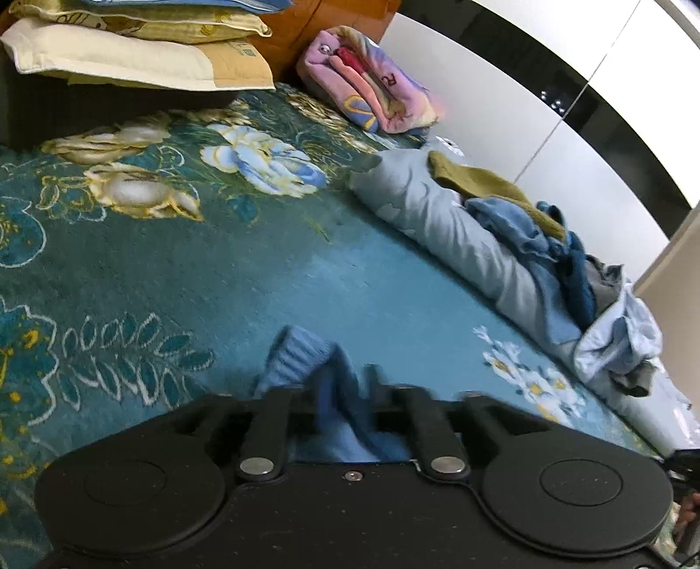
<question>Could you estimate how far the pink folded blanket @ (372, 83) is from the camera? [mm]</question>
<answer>~827mm</answer>
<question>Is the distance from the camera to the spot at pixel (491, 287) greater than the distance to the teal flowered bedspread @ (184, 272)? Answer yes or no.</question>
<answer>yes</answer>
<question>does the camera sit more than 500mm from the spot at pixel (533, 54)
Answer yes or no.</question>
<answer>yes</answer>
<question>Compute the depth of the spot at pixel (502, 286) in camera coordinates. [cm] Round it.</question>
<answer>~42cm</answer>
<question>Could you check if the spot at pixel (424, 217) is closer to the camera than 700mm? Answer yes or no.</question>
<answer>yes</answer>
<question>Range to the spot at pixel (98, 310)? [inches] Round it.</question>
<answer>~6in</answer>
